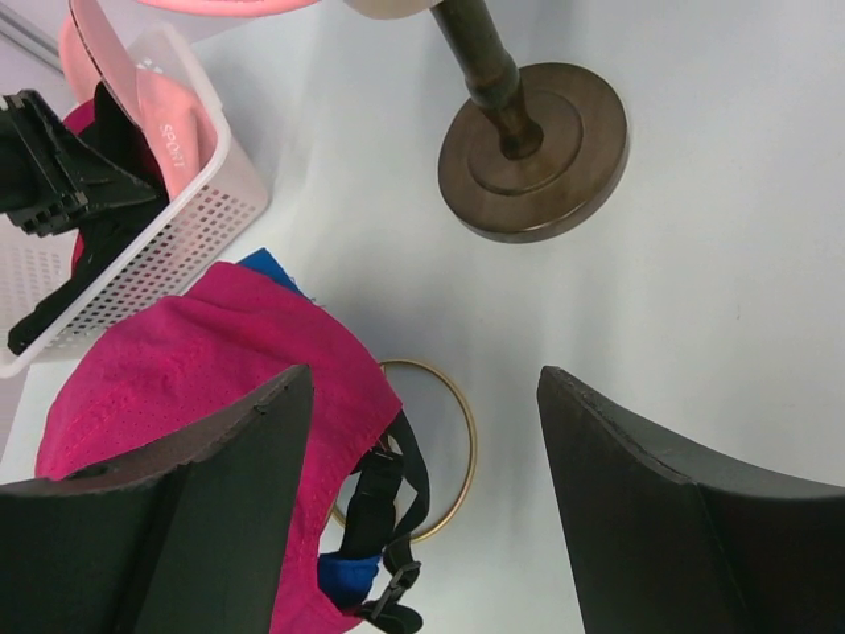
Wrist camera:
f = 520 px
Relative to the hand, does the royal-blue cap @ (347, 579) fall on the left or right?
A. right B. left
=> B
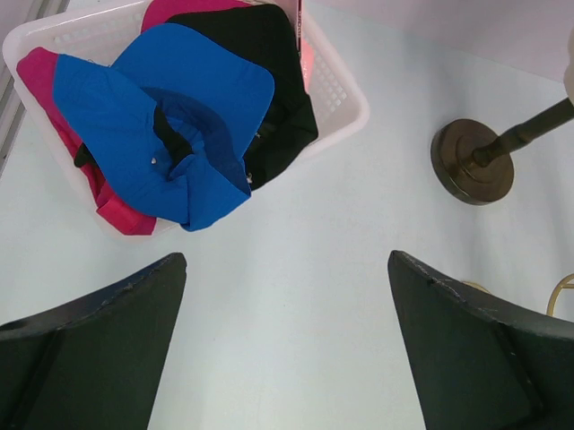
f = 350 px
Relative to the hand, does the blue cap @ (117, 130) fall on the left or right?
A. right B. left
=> B
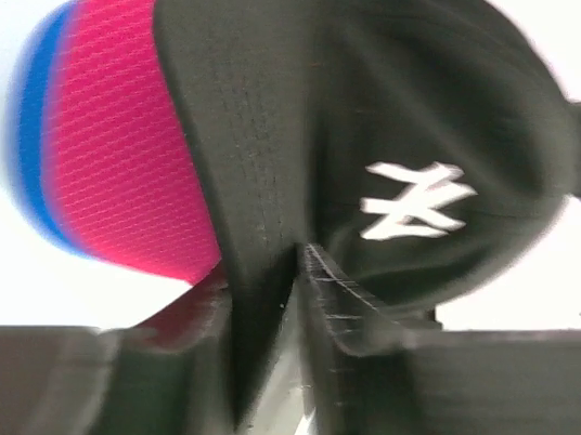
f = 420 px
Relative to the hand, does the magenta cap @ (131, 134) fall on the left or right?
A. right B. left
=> B
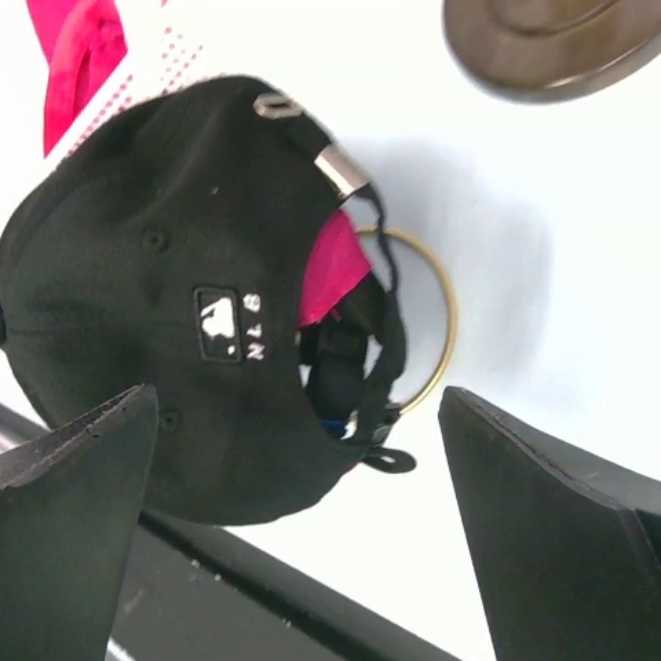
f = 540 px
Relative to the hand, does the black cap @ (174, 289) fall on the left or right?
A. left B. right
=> A
